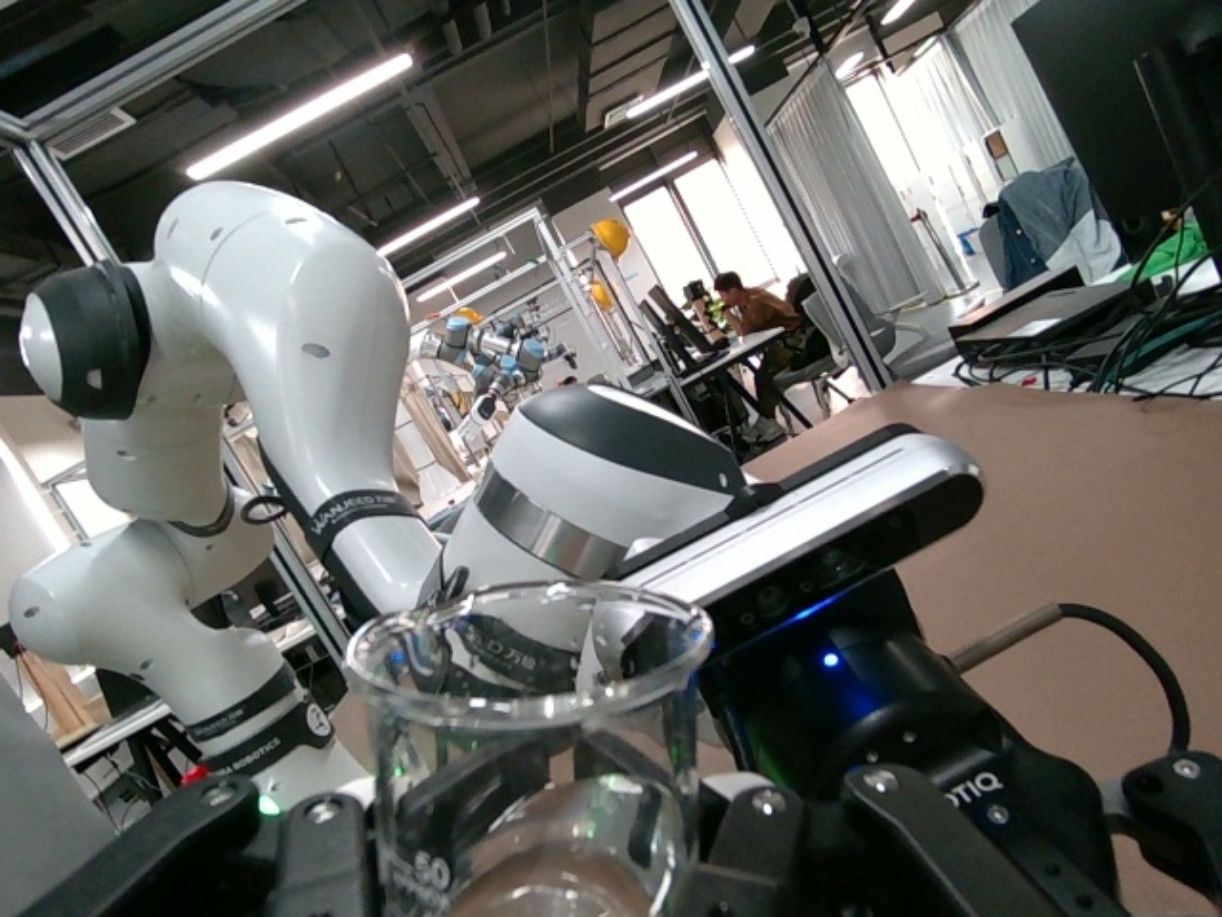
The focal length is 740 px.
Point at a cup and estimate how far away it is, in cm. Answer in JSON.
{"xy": [531, 707], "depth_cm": 9.2}
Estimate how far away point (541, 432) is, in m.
0.314
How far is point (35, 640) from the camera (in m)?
0.643
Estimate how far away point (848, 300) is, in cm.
139.2
